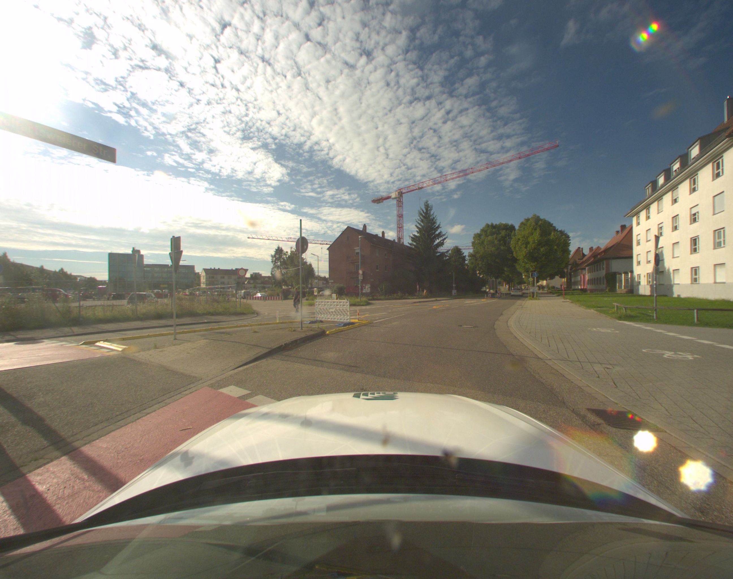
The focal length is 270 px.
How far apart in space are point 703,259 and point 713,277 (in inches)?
82.2

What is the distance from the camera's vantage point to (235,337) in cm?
793

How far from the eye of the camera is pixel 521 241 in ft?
119

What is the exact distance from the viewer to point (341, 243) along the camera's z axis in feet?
169

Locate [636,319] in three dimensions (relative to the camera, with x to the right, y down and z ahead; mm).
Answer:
(11674, 1398, 12097)

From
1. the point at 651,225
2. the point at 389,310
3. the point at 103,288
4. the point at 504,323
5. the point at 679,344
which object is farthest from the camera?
the point at 103,288

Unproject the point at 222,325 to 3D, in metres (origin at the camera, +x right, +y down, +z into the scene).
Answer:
(-6.77, 1.69, 12.46)

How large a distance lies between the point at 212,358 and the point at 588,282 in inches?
3752

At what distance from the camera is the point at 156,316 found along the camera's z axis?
14307 mm

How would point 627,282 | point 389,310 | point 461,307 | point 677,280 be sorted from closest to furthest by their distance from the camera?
1. point 389,310
2. point 461,307
3. point 677,280
4. point 627,282

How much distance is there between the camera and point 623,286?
150ft

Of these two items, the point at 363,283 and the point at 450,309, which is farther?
the point at 363,283

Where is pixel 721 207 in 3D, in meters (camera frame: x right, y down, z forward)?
(27.02, -6.11, 21.18)

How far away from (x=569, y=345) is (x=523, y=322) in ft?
18.3

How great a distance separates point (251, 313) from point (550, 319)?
1787cm

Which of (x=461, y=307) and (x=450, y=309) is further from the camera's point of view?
(x=461, y=307)

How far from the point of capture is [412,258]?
179 feet

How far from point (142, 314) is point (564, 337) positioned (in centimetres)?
1857

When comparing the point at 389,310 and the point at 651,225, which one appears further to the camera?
the point at 651,225

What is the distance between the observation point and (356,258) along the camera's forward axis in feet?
159

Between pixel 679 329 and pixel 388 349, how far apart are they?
10.8 meters

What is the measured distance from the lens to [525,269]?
36801 millimetres

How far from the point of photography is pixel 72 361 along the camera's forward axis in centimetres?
588
